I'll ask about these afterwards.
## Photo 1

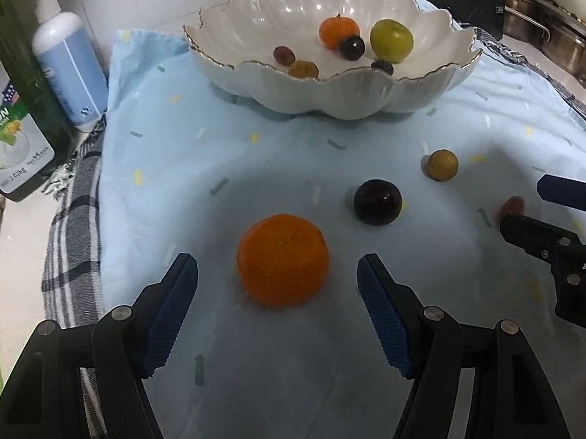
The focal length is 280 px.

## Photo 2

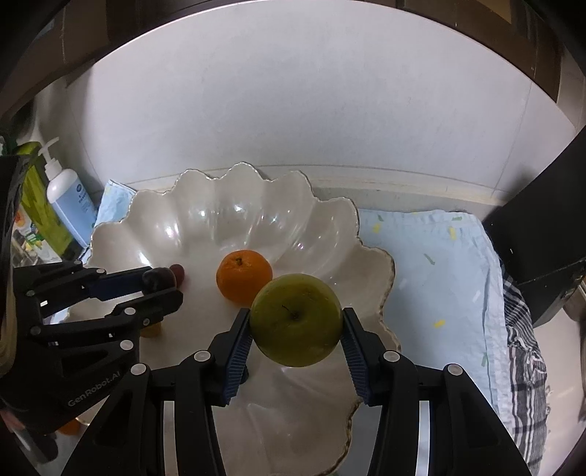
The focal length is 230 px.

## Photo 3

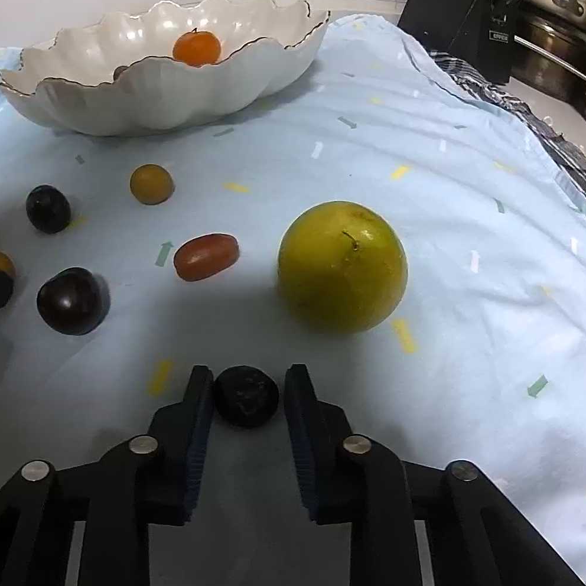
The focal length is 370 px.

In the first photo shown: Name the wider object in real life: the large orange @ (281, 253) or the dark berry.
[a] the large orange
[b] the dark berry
[a] the large orange

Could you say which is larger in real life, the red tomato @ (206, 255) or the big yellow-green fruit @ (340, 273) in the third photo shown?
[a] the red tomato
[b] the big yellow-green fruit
[b] the big yellow-green fruit

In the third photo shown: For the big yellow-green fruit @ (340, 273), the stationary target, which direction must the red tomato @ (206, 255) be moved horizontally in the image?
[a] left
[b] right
[b] right

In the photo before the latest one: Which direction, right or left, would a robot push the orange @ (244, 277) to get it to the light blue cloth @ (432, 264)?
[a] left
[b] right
[b] right

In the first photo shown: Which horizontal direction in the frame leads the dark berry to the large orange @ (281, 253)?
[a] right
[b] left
[b] left

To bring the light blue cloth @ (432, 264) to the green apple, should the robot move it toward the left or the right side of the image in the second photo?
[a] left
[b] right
[a] left

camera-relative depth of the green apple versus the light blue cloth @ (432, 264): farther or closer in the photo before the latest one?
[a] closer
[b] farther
[a] closer

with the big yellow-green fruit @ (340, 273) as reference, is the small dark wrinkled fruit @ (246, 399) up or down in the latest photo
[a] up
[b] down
[b] down

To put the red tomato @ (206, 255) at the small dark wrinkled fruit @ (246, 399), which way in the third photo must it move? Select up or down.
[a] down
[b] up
[a] down

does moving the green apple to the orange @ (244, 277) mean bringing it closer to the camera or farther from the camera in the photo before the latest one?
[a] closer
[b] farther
[b] farther

